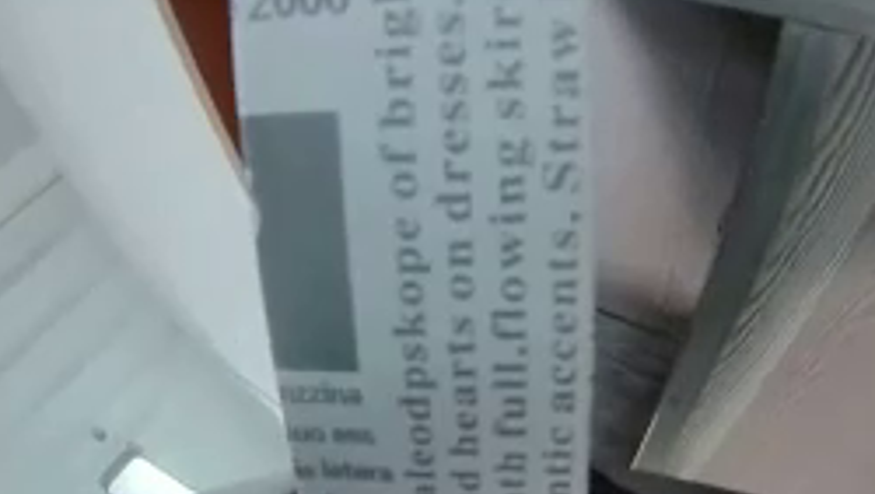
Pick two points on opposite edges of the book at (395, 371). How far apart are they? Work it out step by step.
Actual size ≈ 4.2 cm
Endpoints: (276, 374), (588, 367)
Apparent size = √((588 − 276)² + (374 − 367)²) = 312 px
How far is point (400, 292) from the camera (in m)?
0.064
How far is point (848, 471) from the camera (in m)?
0.354
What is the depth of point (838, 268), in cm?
25.1
